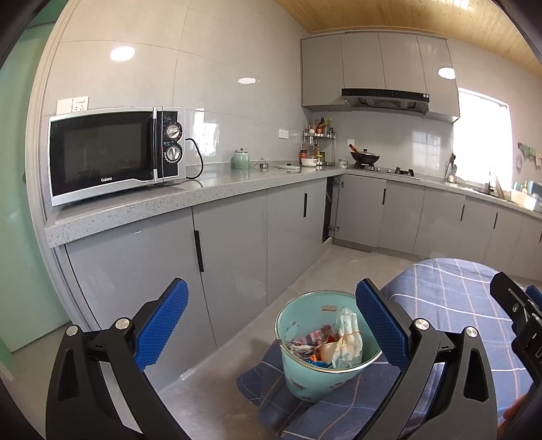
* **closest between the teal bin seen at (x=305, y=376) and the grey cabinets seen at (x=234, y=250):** teal bin
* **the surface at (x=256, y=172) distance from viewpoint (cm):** 112
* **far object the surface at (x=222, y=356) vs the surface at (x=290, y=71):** surface at (x=290, y=71)
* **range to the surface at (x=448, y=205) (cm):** 136
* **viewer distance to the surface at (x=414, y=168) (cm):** 189
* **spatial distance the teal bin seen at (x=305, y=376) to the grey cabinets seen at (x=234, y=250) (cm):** 57
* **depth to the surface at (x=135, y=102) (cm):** 76
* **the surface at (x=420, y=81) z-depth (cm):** 131
